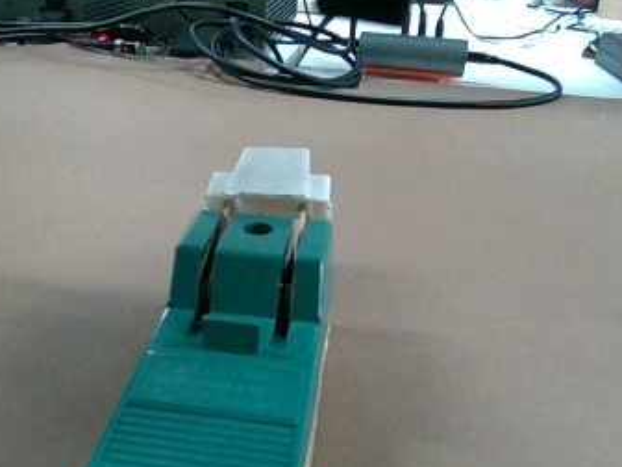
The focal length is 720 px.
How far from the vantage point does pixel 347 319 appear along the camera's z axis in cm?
25.5

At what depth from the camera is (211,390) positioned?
0.161m

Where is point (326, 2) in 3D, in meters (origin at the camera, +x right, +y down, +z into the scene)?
(0.005, -0.076, 0.245)

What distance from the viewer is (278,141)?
43.9 cm

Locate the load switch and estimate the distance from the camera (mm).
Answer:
(219, 395), 159 mm

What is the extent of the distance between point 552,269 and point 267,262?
0.162 metres

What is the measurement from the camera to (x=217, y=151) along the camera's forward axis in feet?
1.367

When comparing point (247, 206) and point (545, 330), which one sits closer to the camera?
point (247, 206)

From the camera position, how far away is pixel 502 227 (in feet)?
1.131

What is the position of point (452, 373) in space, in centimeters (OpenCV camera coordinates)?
(4.5, 4.5, 23.0)

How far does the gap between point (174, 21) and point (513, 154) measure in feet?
1.139

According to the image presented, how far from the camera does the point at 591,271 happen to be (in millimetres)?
308

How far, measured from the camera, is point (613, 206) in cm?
37.8

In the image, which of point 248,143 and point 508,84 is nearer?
point 248,143

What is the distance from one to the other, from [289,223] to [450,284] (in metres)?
0.103

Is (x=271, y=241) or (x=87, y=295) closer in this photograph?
(x=271, y=241)

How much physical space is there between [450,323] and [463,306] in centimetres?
1.4

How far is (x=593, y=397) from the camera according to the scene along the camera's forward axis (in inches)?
8.87
